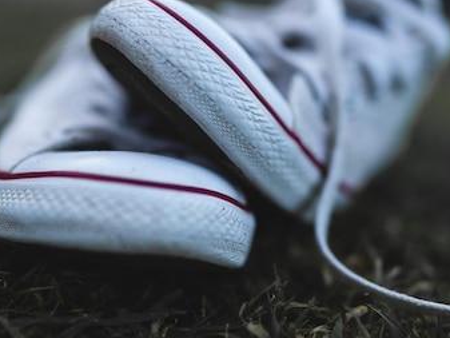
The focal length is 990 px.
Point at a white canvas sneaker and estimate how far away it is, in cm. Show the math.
Position in the image: (103, 173)
Edge pixels: (10, 122), (247, 247)
Size in the image = √((247 - 10)² + (247 - 122)²) = 268 px
True size ≈ 10.2 cm
Depth = focal length × true size / size in the image = 990 × 10.2 / 268 = 37.7 cm
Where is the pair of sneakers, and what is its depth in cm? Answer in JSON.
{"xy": [218, 119], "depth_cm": 38.6}
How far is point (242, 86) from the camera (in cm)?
39.2
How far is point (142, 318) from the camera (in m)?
0.366
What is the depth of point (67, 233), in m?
0.360
